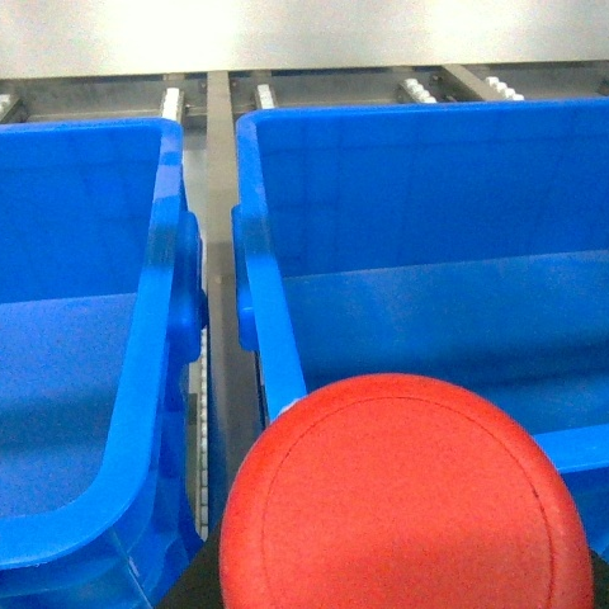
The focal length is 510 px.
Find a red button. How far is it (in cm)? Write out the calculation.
Position in the image: (406, 501)
Opposite edges: (231, 491), (569, 491)
Span in the image = 569 − 231 = 338 px
Actual span ≈ 4.8 cm
Distance from the camera = focal length × actual span / span in the image = 510 × 4.8 / 338 = 7.2 cm
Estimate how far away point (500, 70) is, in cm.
107.0
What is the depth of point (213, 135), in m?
0.730
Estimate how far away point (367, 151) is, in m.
0.416
